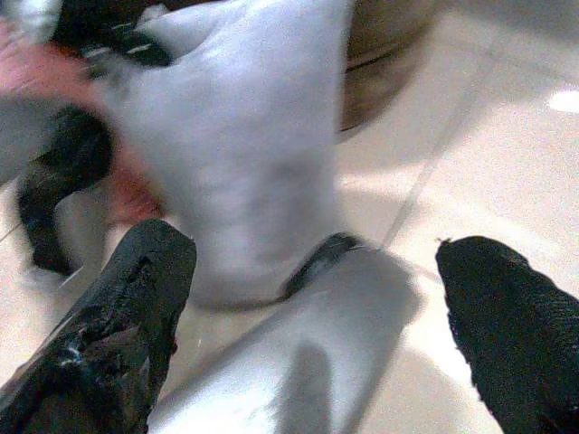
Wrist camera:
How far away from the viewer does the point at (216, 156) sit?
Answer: Somewhere near 14.4 inches.
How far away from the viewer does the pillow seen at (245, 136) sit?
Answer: Somewhere near 14.1 inches.
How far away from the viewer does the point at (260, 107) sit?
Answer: Somewhere near 13.6 inches.
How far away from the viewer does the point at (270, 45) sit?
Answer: Somewhere near 12.7 inches.
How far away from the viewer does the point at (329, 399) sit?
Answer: Somewhere near 5.9 inches.
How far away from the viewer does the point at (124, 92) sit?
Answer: Somewhere near 13.3 inches.
